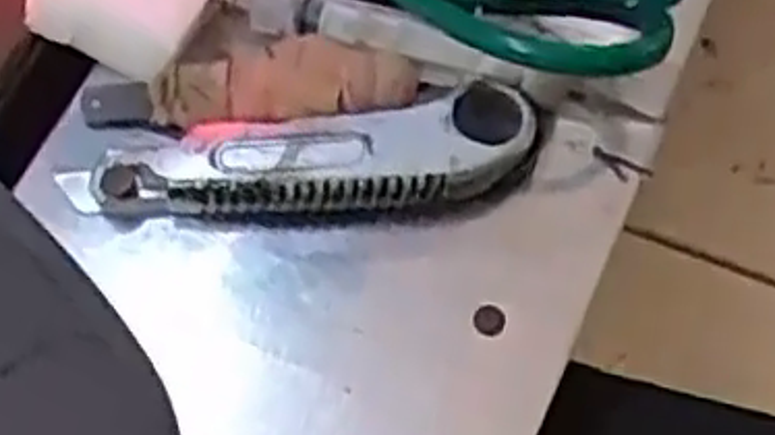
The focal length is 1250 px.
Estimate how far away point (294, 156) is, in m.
0.425
